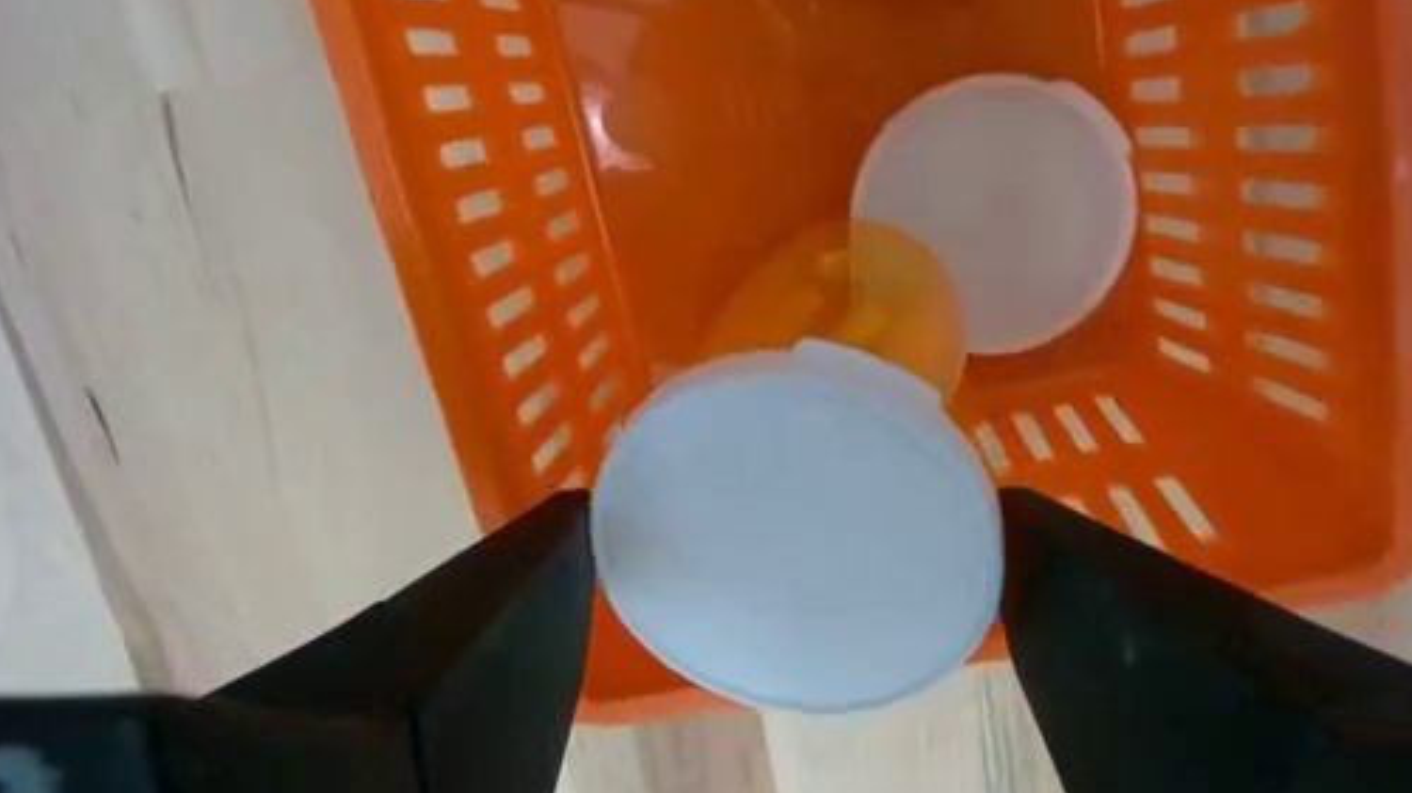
The width of the pill bottle at (794,529) is 4 centimetres.
Between the basket at (515,280) and the pill bottle at (794,529), the one lying at greater depth is the basket.
